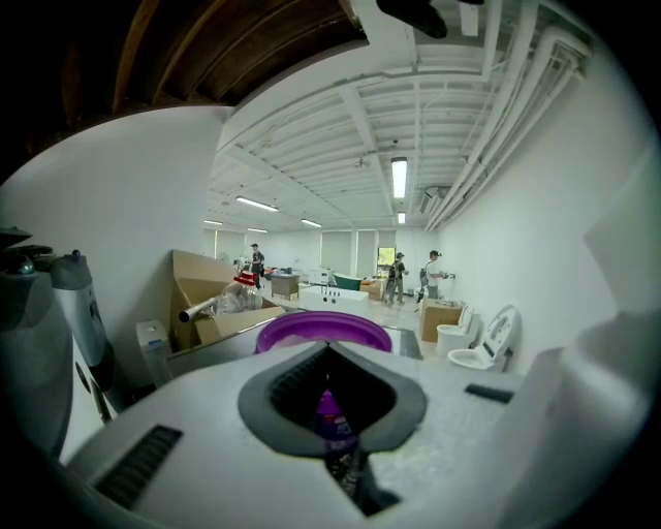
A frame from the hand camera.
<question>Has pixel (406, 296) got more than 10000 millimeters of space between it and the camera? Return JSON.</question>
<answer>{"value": false}</answer>
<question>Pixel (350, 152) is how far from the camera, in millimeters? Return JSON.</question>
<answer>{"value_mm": 1876}</answer>
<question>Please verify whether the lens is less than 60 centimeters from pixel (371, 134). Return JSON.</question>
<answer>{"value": false}</answer>
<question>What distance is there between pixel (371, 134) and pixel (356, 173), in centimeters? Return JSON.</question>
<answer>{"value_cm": 109.9}</answer>
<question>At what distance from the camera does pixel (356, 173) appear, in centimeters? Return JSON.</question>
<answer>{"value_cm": 241.8}</answer>
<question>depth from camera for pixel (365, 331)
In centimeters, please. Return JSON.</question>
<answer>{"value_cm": 22.1}</answer>
